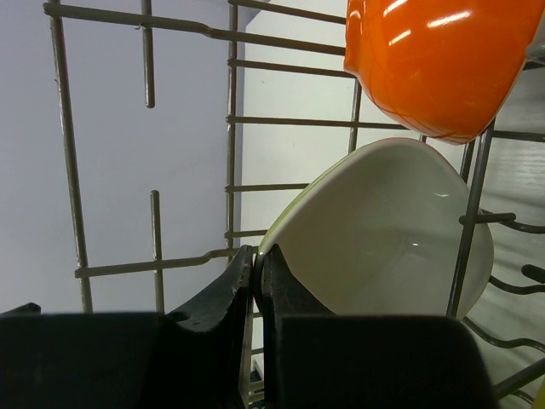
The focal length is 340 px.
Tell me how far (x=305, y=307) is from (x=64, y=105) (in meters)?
0.141

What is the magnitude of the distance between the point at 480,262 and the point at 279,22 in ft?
1.638

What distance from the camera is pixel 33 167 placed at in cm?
66.1

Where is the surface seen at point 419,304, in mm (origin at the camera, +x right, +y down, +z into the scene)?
(77, 52, 177)

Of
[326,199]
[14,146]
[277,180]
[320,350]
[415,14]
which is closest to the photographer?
[320,350]

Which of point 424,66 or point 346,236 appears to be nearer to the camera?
point 424,66

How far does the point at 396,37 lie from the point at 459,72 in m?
0.025

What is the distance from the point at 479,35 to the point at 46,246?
818mm

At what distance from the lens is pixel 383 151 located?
0.485 ft

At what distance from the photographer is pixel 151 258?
776 mm

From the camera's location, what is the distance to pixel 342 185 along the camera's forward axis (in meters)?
0.156

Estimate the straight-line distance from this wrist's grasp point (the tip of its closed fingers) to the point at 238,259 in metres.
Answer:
0.028

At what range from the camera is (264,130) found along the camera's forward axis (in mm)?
624

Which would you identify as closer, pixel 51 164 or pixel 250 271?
pixel 250 271

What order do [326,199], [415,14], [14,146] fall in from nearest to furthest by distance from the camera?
[415,14]
[326,199]
[14,146]

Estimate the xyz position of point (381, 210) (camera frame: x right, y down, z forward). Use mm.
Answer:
(54, 2, 170)

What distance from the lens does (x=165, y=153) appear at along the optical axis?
73.5cm

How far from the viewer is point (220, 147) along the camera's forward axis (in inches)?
30.28

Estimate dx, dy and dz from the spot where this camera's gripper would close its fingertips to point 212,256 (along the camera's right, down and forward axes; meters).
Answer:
(-0.031, 0.009, 0.047)

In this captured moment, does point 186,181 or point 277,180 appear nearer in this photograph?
point 277,180

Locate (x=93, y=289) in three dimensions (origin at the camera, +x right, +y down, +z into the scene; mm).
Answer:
(-406, 185, 750)

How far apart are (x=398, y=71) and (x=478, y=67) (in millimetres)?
27

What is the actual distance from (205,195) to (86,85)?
0.325 m

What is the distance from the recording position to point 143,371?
0.031 m

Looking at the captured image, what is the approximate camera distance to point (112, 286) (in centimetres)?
76.2

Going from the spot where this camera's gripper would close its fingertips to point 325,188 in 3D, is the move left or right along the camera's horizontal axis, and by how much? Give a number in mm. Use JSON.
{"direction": "right", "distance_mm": 27}

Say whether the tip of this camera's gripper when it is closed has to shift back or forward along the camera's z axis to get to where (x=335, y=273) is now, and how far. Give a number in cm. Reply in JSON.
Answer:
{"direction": "forward", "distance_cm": 2.6}
